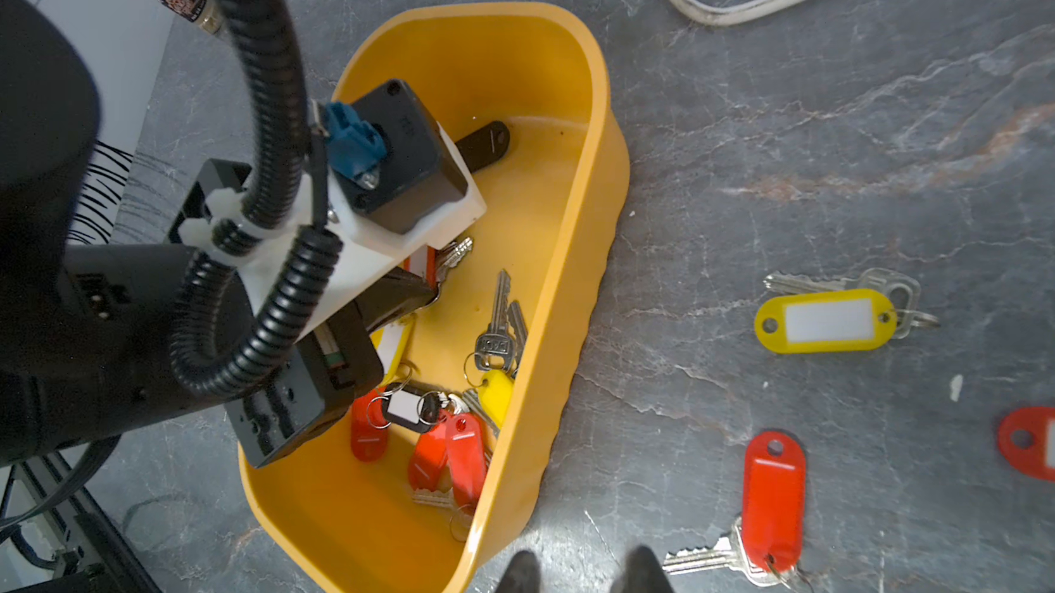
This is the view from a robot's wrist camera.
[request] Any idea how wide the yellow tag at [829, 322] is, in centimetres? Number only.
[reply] 2.2
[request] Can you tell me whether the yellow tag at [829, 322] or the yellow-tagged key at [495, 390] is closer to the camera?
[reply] yellow tag
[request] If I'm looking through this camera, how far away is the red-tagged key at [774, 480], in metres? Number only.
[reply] 0.168
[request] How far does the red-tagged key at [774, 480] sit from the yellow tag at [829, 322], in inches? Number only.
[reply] 2.4
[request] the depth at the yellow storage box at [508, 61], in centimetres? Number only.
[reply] 20.4
